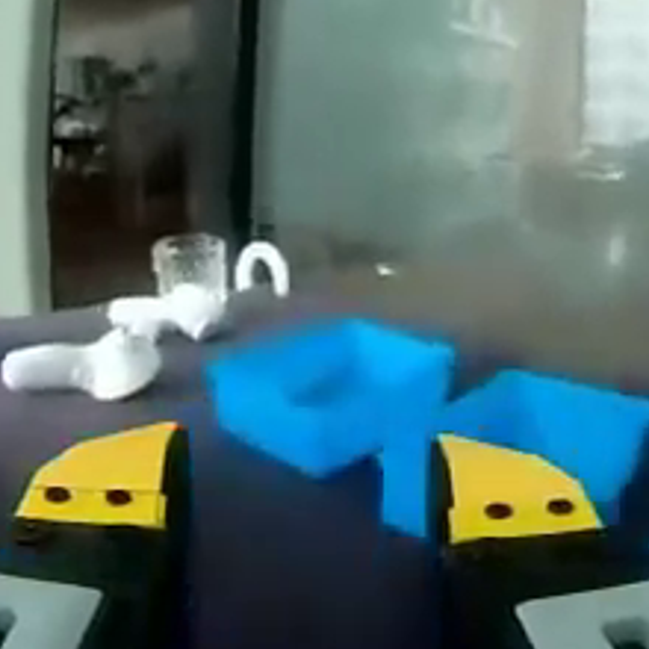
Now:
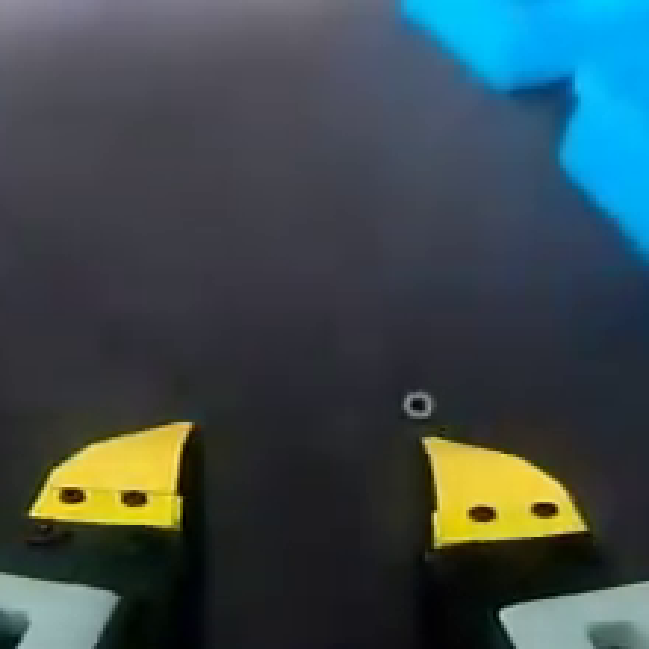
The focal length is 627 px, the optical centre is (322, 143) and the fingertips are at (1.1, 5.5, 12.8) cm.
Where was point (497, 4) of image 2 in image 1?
[299, 402]
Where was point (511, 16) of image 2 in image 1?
[313, 409]
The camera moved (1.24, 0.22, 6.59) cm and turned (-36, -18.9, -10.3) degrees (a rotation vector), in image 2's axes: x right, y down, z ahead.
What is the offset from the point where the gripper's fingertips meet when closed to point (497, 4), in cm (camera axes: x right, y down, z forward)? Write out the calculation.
Same point in image 1: (299, 402)
Lens distortion: too large to triangulate
Depth by eye ≈ 32.4 cm
Right of the camera ≈ 9.4 cm
Down from the camera ≈ -7.5 cm
From the fingertips = (right, down, depth) - fingertips = (9.4, -7.5, 32.4) - (1.1, 5.5, 12.8) = (8.3, -13.0, 19.6) cm
Is that point where the fingertips would close? no
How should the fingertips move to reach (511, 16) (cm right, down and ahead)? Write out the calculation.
Same point in image 1: (313, 409)
Lens distortion: too large to triangulate
Depth by eye ≈ 31.7 cm
Right of the camera ≈ 10.0 cm
Down from the camera ≈ -6.7 cm
From the fingertips = (right, down, depth) - fingertips = (10.0, -6.7, 31.7) - (1.1, 5.5, 12.8) = (8.9, -12.2, 18.9) cm
Is that point where the fingertips would close? no
